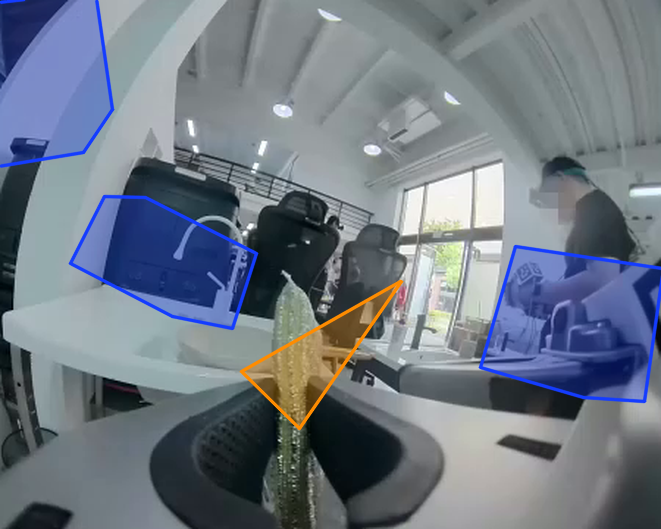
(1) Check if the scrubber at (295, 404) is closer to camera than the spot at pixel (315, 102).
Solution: Yep.
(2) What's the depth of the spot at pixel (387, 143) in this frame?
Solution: About 6.12 m.
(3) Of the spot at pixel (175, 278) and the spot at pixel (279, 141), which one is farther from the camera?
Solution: That would be the spot at pixel (279, 141).
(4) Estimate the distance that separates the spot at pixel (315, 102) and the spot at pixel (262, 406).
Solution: Around 6.78 m.
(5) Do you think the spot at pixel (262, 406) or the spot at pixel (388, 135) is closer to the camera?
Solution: The closer one is the spot at pixel (262, 406).
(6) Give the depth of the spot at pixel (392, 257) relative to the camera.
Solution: 1.56 m.
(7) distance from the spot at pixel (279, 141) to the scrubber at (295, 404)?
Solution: roughly 6.64 m
